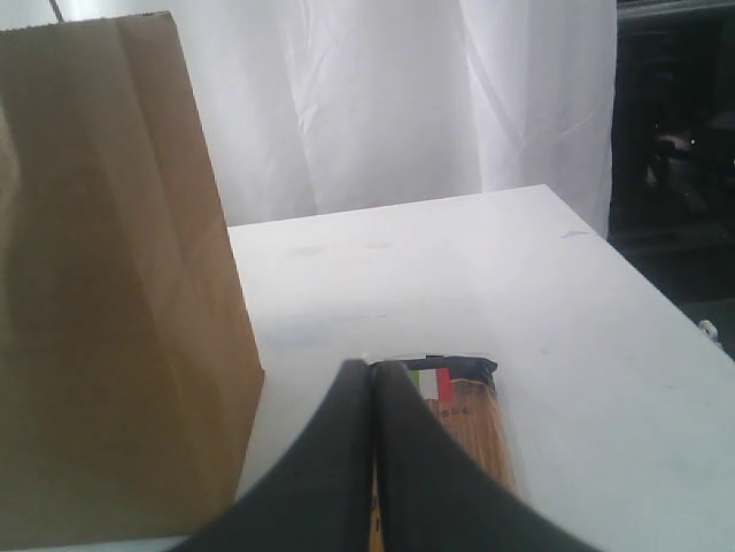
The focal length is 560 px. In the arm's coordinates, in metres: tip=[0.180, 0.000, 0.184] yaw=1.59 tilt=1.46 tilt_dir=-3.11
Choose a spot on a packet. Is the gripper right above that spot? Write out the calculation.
Packet: at (477, 421)
Going straight down, the gripper lands: below the picture
Gap right in the picture ≈ 0.049 m
Gap up in the picture ≈ 0.169 m
Picture right, in the arm's axes = (cos(yaw), sin(yaw)) = (cos(1.59), sin(1.59)) = (-0.019, 1.000)
Picture up, in the arm's axes = (-sin(yaw), cos(yaw)) = (-1.000, -0.019)
Move = gap right × picture right + gap up × picture up = 0.049 × (-0.019, 1.000) + 0.169 × (-1.000, -0.019) = (-0.170, 0.046) m
Target = tip + move = (0.180, 0.000) + (-0.170, 0.046) = (0.010, 0.046) m
Distance to move = √((-0.170)² + 0.046²) = 0.176 m
Lined up (within 0.02 m)? 0.176 ≥ 0.02, so no
